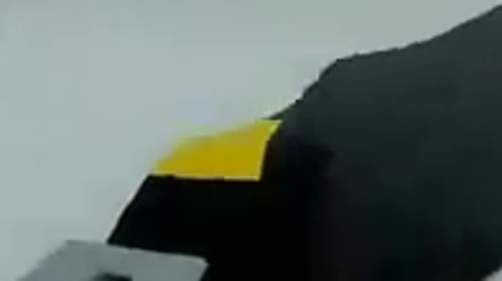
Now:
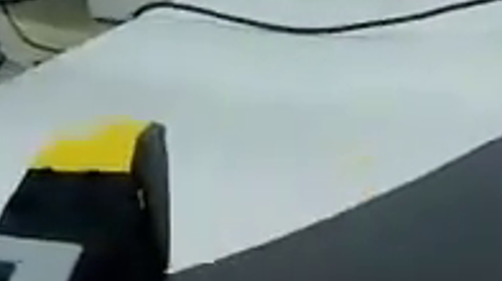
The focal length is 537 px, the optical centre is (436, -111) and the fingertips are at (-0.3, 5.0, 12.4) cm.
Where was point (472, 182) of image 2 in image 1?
[490, 46]
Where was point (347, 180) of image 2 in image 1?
[338, 35]
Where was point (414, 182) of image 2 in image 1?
[426, 42]
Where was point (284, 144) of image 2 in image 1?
[271, 2]
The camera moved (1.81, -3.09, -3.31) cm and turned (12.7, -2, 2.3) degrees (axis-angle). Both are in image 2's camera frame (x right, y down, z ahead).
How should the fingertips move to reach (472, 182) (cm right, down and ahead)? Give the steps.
Same point in image 1: (490, 46)
Lens distortion: large, but it mostly cancels out here
Without the rotation = (490, 46) rotated by (-12.7, 2, -2.3) degrees = (525, 185)
Parallax in x = 525 - 472 = 53 px
Pixels from centre = 525 - 436 = 89 px
Depth = (focal length * move right - pixels from centre * move ahead) / parallax = (537 * 1.81 - 89 * (-3.31)) / 53 = (971.97 - (-294.59)) / 53 = 1266.56 / 53 = 23.9 cm
Right of the camera ~ 1.8 cm
Down from the camera ~ 14.5 cm
Offset = (right, down, depth) - fingertips = (1.8, 14.5, 23.9) - (-0.3, 5.0, 12.4) = (2.1, 9.5, 11.5) cm
Between the fingers? no
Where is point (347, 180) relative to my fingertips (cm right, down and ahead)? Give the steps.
Same point in image 1: (338, 35)
Lens distortion: too large to triangulate
Depth by eye ~ 24.3 cm
Right of the camera ~ -4.5 cm
Down from the camera ~ 14.8 cm
Offset = (right, down, depth) - fingertips = (-4.5, 14.8, 24.3) - (-0.3, 5.0, 12.4) = (-4.2, 9.8, 11.9) cm
Between the fingers? no
